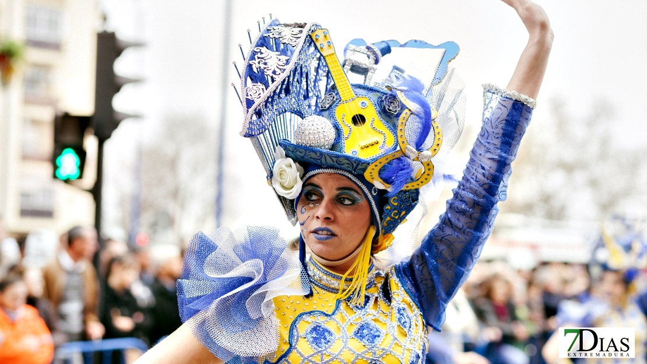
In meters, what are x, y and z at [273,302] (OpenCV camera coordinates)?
(-0.15, 0.36, 2.13)

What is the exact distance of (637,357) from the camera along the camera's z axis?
6.21 meters

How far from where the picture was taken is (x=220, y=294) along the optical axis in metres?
2.04

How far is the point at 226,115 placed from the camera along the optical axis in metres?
11.2

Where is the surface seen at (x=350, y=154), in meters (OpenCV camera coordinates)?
(0.08, -0.08, 2.09)

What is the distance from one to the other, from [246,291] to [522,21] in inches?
47.5

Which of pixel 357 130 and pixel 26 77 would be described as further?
pixel 26 77

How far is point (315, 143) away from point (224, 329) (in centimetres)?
59

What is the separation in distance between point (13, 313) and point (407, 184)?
13.5 ft

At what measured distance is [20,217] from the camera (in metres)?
24.0

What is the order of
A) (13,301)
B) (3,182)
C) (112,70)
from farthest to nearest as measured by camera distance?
1. (3,182)
2. (112,70)
3. (13,301)

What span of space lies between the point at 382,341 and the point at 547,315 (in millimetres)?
6707

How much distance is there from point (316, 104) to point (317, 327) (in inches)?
26.8

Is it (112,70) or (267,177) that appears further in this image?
(112,70)

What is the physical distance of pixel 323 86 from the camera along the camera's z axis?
2240 mm

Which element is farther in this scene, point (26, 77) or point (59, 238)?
point (26, 77)

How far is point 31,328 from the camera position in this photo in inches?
210

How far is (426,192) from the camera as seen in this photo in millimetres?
2363

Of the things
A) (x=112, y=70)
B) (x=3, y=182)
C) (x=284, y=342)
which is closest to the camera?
(x=284, y=342)

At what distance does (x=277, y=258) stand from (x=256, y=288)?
0.11m

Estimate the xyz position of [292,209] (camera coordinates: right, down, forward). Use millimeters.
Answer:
(-99, 86, 2268)

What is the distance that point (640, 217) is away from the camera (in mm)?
6758

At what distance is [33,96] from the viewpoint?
23719 millimetres
